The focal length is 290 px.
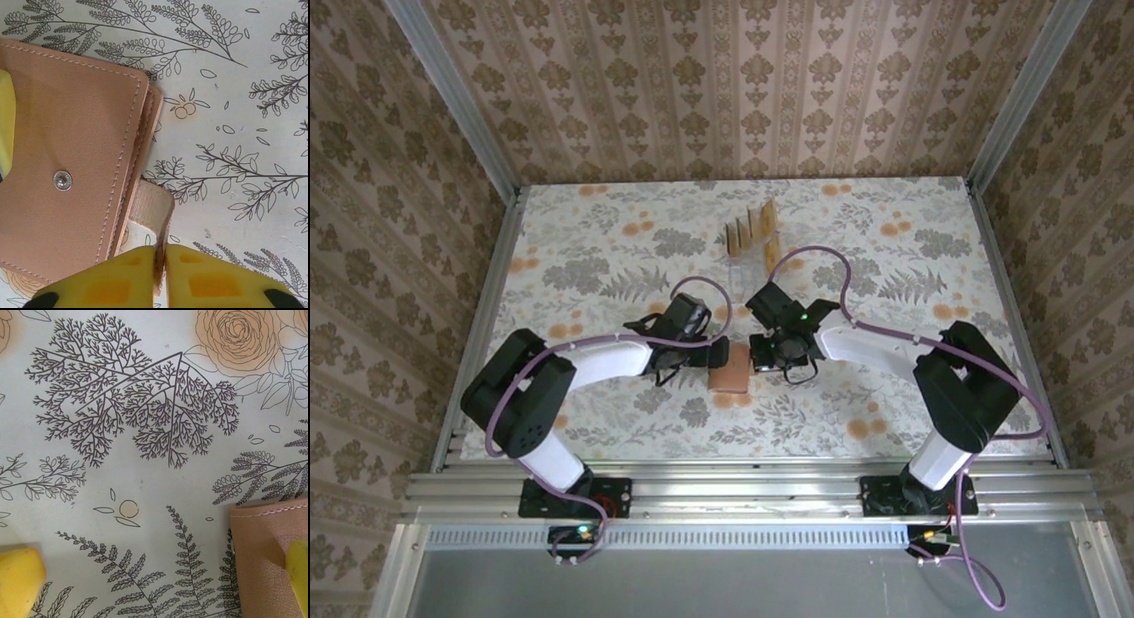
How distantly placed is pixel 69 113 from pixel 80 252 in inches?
2.41

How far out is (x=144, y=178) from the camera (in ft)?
0.434

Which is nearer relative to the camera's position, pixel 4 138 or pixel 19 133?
pixel 4 138

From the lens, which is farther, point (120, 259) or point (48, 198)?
point (48, 198)

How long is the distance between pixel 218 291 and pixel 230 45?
0.281 ft

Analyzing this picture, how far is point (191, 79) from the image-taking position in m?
0.117

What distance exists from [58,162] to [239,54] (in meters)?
0.085

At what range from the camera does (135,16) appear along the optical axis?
118mm

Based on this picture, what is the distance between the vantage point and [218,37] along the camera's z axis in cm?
11.1

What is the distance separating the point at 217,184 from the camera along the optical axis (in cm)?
12.3

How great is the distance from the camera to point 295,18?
102 mm

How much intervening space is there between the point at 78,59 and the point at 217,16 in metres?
0.057

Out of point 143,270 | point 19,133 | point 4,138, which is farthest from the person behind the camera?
point 19,133

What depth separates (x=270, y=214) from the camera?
120 mm

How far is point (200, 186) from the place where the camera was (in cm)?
12.6

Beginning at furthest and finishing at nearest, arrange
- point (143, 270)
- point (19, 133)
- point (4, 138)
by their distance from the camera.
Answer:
point (19, 133) → point (4, 138) → point (143, 270)

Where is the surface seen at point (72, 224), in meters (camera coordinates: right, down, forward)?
(-0.036, 0.030, 0.128)

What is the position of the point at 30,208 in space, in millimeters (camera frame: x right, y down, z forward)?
(-55, 24, 131)

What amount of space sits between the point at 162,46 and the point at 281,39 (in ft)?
0.147

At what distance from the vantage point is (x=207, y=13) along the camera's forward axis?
0.110m

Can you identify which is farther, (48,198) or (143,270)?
(48,198)

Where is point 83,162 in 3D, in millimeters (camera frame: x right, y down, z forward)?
(-29, 4, 120)

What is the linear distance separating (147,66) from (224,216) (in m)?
0.072
